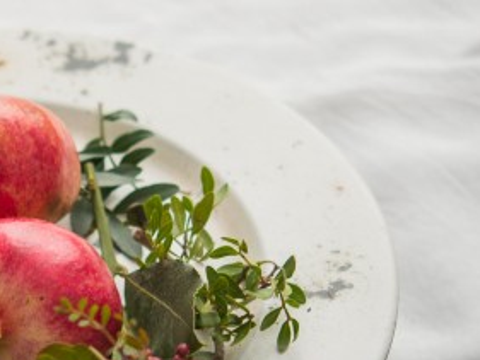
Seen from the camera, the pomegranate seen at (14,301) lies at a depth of 72.8 cm.
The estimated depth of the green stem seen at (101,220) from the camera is 82.5 cm.
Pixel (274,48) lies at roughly 108.4 cm from the camera.
